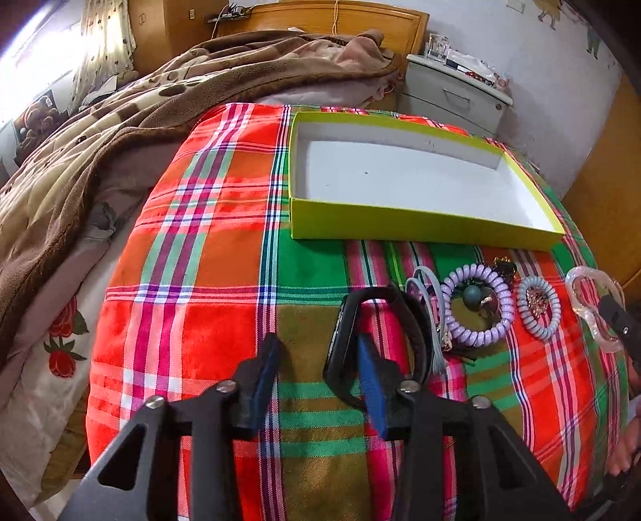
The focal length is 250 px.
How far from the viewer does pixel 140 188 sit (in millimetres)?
303

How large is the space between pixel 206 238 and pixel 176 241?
0.078ft

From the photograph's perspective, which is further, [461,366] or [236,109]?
[236,109]

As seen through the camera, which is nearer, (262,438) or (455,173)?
(262,438)

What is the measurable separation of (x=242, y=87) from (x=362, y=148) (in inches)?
13.19

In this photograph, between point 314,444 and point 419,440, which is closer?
point 419,440

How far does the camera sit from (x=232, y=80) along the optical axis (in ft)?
1.146

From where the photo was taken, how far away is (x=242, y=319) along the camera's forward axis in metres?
0.129

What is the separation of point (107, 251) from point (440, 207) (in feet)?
1.420

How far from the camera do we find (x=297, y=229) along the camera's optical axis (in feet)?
0.507

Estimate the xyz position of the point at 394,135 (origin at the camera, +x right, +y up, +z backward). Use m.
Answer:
(0.087, 0.157, -0.235)

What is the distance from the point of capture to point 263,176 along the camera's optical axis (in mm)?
198

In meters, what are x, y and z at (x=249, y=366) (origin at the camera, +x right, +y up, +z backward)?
(-0.027, -0.037, -0.093)

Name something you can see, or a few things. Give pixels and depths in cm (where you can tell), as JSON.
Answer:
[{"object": "shallow yellow-green box", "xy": [421, 227], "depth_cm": 15.4}, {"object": "lilac spiral hair tie", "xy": [477, 309]}, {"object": "brown blanket", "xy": [120, 120]}, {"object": "black wristband", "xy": [381, 333], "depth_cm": 13.1}, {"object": "pale blue spiral hair tie", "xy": [538, 307]}]

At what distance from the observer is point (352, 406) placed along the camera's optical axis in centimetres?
10.9

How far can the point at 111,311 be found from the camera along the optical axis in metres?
0.122

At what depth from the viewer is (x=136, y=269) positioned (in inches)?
5.50

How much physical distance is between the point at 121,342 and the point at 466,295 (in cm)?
22.2
